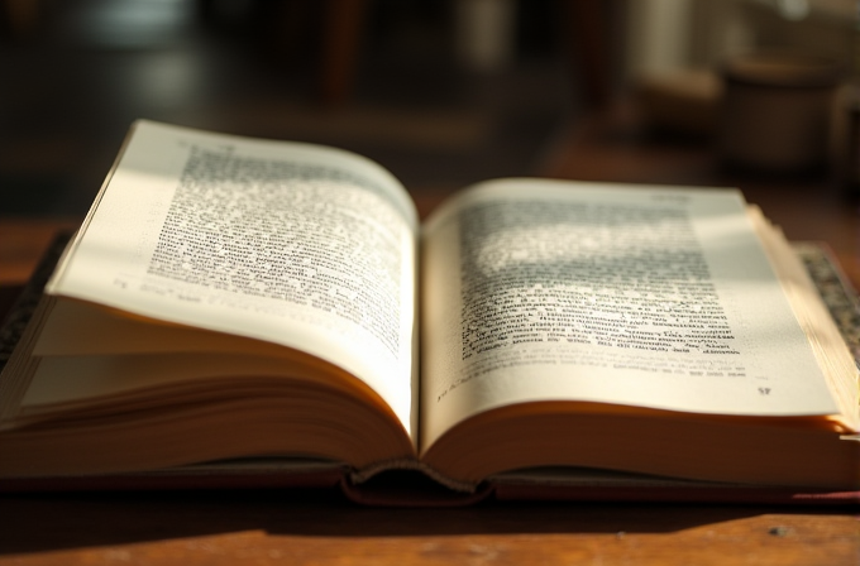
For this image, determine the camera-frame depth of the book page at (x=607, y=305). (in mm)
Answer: 538
